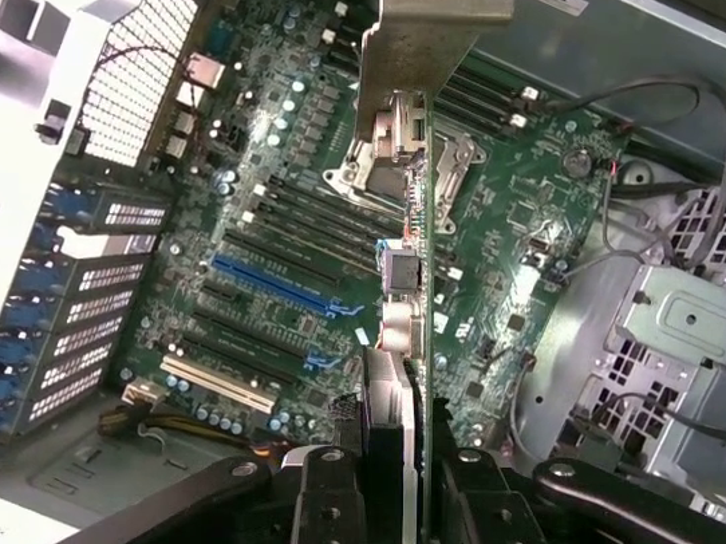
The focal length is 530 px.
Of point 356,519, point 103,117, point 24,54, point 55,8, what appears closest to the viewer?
point 356,519

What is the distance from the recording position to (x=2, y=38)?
38.4 centimetres

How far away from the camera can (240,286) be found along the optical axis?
38.4 cm

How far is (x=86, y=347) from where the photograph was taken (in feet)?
1.095

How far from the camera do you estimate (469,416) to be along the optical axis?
0.394m

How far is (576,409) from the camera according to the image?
408 millimetres

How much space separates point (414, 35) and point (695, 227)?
1.136 ft

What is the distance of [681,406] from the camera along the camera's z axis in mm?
317

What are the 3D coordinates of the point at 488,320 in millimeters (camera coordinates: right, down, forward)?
(92, 36, 389)

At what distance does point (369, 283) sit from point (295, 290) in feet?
0.176

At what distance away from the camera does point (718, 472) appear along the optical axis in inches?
12.53

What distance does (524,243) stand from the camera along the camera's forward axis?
1.264 ft

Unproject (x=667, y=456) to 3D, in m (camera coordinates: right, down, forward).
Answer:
(0.184, 0.111, 0.318)

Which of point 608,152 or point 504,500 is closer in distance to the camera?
point 504,500

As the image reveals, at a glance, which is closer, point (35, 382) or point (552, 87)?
point (35, 382)

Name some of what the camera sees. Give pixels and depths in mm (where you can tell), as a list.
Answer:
- gpu (406, 205)
- motherboard (268, 193): 375 mm

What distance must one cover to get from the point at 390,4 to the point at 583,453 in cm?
30.3

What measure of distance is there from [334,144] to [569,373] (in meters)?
0.249
